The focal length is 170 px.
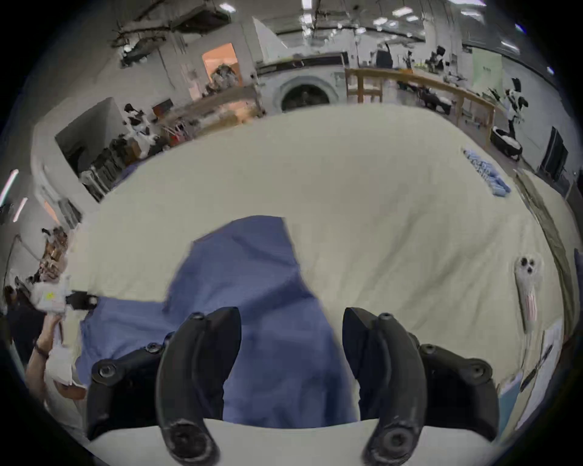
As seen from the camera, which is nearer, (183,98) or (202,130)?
(202,130)

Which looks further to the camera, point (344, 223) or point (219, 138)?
point (219, 138)

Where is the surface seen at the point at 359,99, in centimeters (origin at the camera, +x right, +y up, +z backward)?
(50.2, 99.3, -96.0)

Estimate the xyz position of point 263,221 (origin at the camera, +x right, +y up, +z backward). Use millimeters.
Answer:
(-42, 18, -254)

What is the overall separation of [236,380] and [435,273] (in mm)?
272

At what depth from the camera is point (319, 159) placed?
35.6cm

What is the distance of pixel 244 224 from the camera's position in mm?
257

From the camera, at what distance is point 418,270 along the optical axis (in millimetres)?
176

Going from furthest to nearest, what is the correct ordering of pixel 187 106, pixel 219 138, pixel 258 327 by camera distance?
pixel 187 106 > pixel 219 138 > pixel 258 327

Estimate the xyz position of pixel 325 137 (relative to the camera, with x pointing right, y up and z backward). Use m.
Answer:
(0.092, 0.262, -0.422)

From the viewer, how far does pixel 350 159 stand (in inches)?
13.19

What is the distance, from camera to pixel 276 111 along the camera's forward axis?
1.067 meters

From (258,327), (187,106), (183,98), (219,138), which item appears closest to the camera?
(258,327)

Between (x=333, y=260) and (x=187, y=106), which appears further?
(x=187, y=106)

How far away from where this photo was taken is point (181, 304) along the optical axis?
0.669ft

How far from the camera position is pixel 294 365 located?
0.470 feet

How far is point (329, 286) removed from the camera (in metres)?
0.194

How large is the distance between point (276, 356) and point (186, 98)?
260.67 inches

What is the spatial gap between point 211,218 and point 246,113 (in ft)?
5.247

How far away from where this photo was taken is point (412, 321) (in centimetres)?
14.4

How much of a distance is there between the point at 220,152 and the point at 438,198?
61.2 cm

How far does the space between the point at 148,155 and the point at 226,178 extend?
3.834 m

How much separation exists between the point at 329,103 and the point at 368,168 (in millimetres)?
1065
